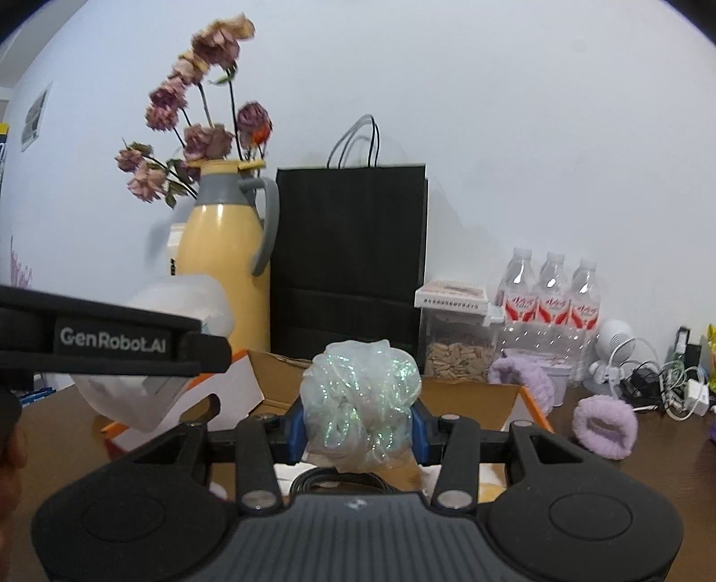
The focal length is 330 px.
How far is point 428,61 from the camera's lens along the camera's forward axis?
48.2cm

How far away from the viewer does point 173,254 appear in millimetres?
502

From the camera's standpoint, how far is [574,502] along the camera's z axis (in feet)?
0.156

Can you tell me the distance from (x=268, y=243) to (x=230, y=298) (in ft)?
0.282

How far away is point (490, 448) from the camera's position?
0.087m

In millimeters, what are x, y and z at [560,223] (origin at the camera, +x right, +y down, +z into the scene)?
(358, -177, 494)

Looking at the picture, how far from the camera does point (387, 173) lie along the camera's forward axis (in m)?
0.453

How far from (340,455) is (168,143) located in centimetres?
90.0

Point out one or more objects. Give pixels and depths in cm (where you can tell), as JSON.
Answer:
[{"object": "open cardboard box", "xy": [515, 403], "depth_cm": 33.1}, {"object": "iridescent mesh ball", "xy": [359, 403]}]

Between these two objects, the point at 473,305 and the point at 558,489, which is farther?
the point at 473,305

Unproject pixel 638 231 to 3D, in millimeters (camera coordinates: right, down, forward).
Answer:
(530, -173, 447)

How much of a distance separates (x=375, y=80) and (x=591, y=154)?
43.5 centimetres

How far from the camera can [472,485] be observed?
61 mm

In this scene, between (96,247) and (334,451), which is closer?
(334,451)

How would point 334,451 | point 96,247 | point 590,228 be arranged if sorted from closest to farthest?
point 334,451, point 590,228, point 96,247

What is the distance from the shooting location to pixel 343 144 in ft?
1.857

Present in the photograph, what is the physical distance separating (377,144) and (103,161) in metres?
0.916

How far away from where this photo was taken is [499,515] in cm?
4.9
